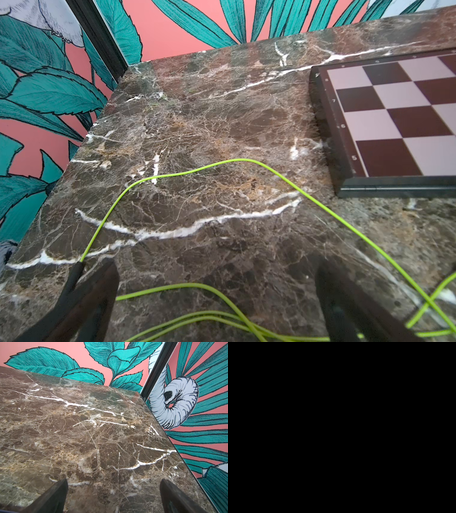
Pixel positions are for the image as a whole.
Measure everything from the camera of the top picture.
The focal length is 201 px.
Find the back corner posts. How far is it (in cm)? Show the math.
Position in the image: (92, 27)
Endpoints: (86, 34), (105, 22)
Apparent span = √((105 − 86)² + (34 − 22)²) = 22 px
Actual span ≈ 4.1 cm
Depth = focal length × actual span / apparent span = 201 × 4.1 / 22 = 37.5 cm
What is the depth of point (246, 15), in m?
0.35
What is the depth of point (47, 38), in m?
0.30
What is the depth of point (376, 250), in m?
0.14
